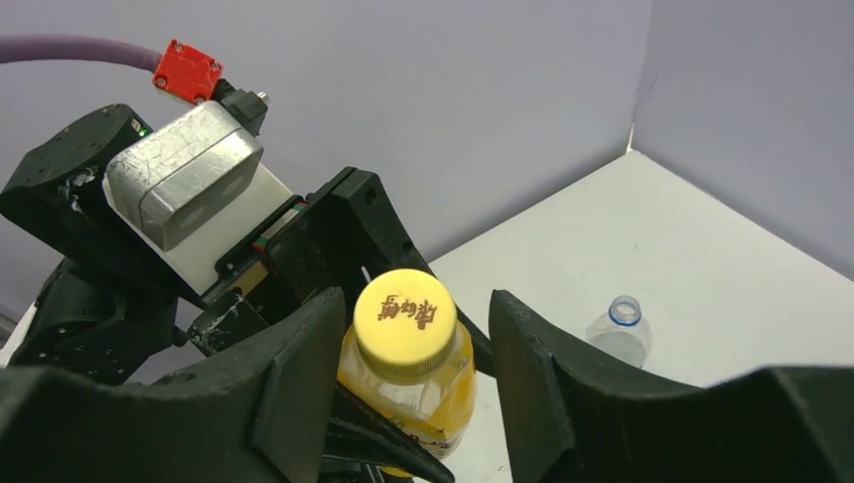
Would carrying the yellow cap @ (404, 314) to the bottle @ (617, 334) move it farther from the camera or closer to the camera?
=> farther
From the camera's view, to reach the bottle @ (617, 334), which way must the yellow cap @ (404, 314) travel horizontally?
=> right
